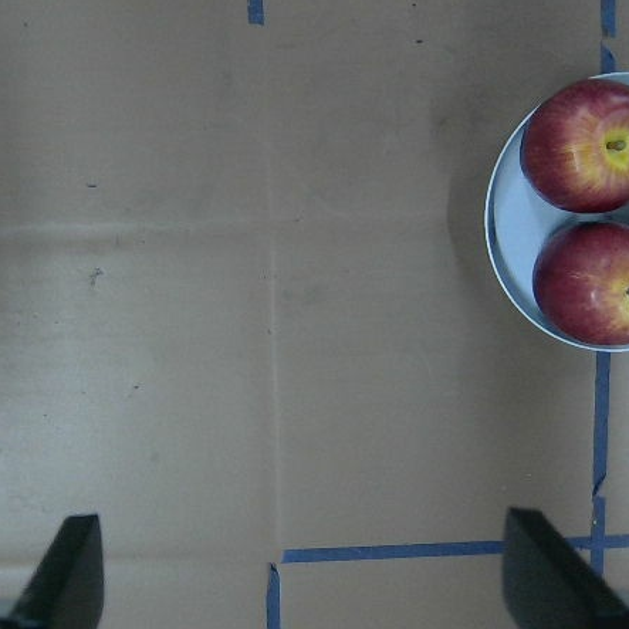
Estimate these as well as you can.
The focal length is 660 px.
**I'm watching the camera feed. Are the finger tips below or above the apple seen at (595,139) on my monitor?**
below

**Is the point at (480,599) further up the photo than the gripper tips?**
no

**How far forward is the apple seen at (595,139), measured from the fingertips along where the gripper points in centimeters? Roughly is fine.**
22 centimeters

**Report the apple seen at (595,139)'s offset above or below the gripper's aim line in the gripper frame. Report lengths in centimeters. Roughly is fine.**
12 centimeters up

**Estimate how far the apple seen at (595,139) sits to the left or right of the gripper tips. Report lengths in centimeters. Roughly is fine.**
18 centimeters right

